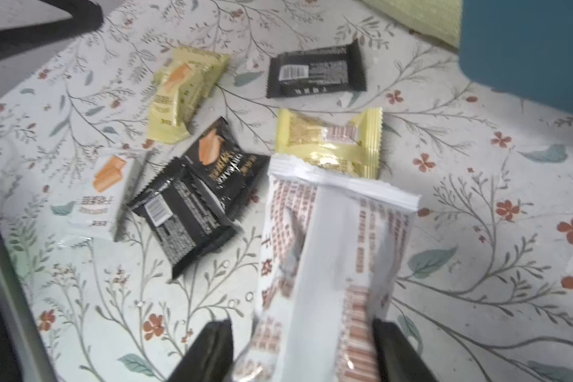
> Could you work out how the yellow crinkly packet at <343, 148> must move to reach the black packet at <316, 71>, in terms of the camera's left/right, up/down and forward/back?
left 0.016 meters; up 0.064 meters; forward 0.065 meters
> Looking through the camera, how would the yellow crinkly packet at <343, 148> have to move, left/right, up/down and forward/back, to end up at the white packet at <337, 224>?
left 0.020 meters; down 0.019 meters; back 0.141 meters
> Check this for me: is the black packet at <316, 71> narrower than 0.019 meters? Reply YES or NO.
NO
